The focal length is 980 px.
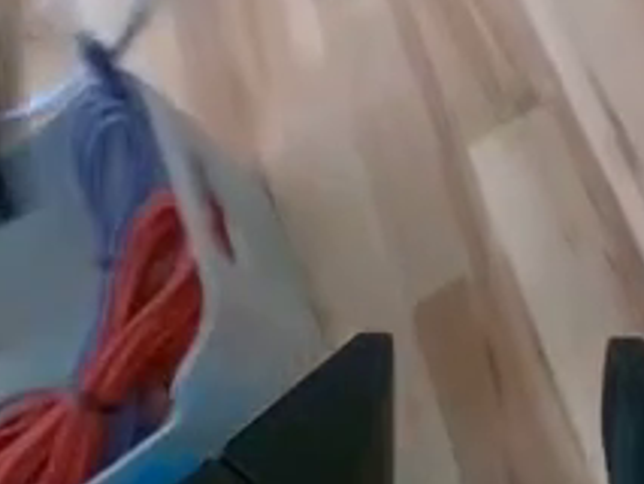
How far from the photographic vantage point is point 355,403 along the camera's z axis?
0.283 ft

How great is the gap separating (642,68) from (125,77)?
19.3 cm

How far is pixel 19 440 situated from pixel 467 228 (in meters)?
0.199

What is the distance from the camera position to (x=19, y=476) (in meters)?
0.395

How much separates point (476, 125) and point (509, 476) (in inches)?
5.36

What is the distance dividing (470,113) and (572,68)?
0.044 metres

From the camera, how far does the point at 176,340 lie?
1.246ft

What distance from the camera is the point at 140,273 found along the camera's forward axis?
384 millimetres

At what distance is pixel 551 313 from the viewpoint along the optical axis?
0.334 m

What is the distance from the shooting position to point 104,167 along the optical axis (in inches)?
15.45

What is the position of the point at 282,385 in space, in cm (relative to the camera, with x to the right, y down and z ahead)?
(-1.3, 5.2, 35.7)

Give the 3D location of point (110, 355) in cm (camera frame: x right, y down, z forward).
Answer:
(-8.0, 4.3, 38.6)

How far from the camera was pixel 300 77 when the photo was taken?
0.445 metres

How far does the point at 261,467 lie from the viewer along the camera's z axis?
74mm

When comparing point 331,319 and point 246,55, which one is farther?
point 246,55

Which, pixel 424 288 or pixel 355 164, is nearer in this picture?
pixel 424 288

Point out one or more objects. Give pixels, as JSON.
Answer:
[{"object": "red coiled cable", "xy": [104, 355]}]

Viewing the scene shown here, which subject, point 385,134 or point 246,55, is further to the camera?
point 246,55
